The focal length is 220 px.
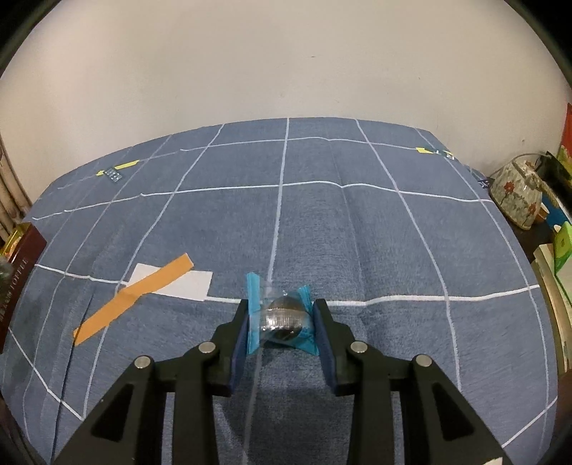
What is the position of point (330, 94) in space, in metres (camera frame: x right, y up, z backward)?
(0.088, 0.278, -0.323)

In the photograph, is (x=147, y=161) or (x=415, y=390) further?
(x=147, y=161)

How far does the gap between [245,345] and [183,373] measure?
0.034 m

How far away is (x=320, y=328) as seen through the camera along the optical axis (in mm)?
93

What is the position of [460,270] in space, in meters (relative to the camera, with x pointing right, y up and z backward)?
(0.142, -0.019, -0.132)

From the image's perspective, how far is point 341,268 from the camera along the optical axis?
14.6cm

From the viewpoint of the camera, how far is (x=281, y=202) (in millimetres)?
198

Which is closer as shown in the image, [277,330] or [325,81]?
[277,330]

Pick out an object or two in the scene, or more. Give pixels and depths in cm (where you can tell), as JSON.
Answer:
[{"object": "floral pot", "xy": [518, 197]}, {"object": "white card", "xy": [189, 285], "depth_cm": 14.7}]

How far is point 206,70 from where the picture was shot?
0.294 m

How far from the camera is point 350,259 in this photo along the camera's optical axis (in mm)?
151

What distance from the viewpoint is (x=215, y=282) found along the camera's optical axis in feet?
0.483

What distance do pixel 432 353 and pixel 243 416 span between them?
0.375ft

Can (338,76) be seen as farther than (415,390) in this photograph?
Yes

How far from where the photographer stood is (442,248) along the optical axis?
0.148 metres

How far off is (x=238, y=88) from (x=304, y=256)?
360 mm

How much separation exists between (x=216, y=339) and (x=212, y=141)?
332mm

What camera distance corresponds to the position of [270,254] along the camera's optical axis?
0.160 metres
